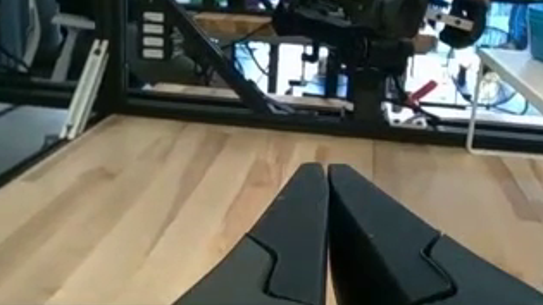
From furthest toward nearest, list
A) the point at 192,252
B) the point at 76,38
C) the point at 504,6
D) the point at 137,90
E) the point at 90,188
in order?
the point at 504,6 → the point at 76,38 → the point at 137,90 → the point at 90,188 → the point at 192,252

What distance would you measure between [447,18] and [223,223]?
0.31 meters

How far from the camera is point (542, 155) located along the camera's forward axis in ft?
2.41

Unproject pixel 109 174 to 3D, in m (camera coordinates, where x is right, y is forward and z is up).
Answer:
(-0.175, 0.616, -0.023)

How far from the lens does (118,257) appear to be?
468mm

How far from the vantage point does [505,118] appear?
0.78 m

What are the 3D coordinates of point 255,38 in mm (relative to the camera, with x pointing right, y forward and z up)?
(-49, 1788, 367)

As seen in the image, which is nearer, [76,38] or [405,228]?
[405,228]

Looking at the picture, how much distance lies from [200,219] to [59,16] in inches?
70.49

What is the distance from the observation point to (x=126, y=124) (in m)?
0.77

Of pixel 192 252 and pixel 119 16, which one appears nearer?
pixel 192 252

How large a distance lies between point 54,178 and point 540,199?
0.52 metres

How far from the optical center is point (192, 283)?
17.26 inches

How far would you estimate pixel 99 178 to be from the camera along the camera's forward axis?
0.61m

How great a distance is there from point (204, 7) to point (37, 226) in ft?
5.03

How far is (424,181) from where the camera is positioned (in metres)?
0.64

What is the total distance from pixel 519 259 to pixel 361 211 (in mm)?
461

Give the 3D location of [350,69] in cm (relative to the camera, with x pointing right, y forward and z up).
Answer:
(10.5, 73.8, 11.0)

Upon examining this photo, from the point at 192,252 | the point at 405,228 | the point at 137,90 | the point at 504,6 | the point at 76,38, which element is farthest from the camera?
the point at 504,6

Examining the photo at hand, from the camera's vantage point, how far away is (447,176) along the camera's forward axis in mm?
653

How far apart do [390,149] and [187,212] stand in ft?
1.01

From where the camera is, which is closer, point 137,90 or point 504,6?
point 137,90

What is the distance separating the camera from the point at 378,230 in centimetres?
8.0
